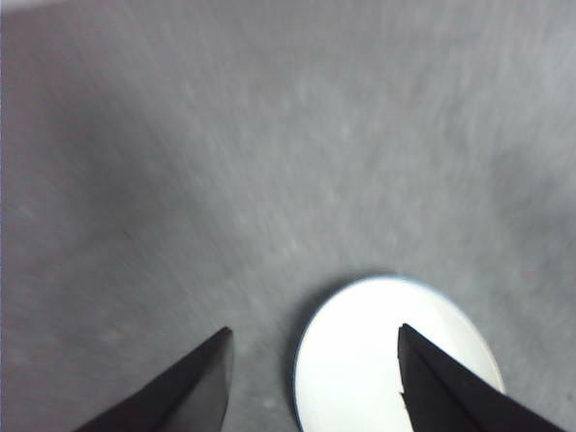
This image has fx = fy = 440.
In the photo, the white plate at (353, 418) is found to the right of the gripper.
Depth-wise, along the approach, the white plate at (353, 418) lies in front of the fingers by 8 inches.
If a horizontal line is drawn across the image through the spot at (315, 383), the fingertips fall above it.
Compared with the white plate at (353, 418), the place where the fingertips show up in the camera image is higher.
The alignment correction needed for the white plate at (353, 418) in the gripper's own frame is 1 inch to the right and 9 inches down.
